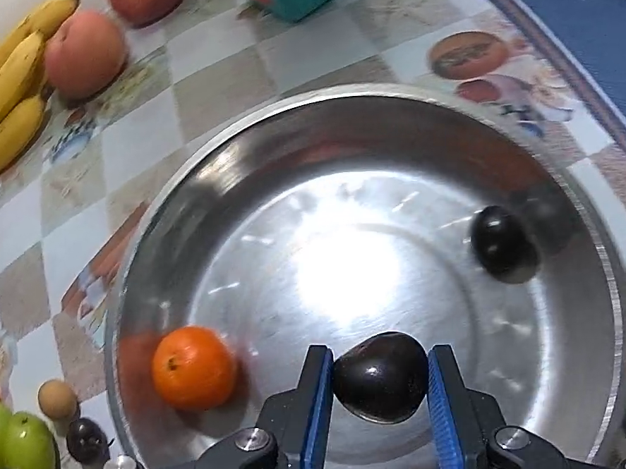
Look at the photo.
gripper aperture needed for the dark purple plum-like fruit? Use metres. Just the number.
0.027
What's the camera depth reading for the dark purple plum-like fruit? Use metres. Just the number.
0.107
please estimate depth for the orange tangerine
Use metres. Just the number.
0.168
